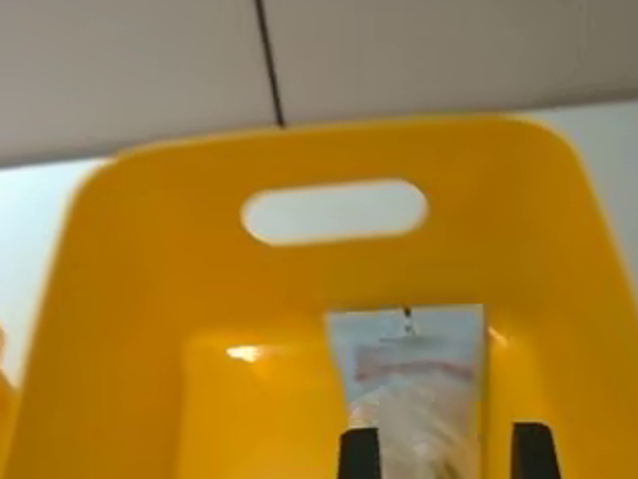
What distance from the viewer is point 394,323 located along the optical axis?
39.5 cm

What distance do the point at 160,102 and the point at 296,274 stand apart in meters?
0.175

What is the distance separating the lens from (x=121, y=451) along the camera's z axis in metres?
0.317

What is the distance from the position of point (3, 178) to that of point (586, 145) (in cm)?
35.9

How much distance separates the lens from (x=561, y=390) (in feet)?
1.155

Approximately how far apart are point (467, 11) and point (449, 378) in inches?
8.70

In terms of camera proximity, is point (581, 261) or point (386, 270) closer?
point (581, 261)

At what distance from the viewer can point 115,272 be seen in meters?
0.346

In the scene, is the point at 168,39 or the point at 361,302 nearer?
the point at 361,302

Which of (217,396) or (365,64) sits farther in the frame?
(365,64)

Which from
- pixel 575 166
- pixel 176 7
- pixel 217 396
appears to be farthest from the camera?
pixel 176 7

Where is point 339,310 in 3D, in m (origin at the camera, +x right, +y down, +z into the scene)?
(0.011, 0.036, 0.403)

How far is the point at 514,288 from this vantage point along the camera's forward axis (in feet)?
1.257

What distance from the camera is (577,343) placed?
323mm

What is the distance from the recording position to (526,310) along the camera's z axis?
383 mm

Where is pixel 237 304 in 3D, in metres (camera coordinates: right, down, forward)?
(-0.039, 0.032, 0.398)

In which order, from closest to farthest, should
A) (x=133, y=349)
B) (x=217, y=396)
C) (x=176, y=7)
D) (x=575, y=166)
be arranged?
(x=575, y=166) → (x=133, y=349) → (x=217, y=396) → (x=176, y=7)

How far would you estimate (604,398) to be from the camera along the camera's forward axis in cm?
28.6

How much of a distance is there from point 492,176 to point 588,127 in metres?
0.191

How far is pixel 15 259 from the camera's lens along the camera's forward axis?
47.3 cm

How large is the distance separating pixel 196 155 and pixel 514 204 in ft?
0.453

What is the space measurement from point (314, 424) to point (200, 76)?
8.97 inches

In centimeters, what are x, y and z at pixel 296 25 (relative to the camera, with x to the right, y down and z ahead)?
(-1.1, -11.9, 47.2)
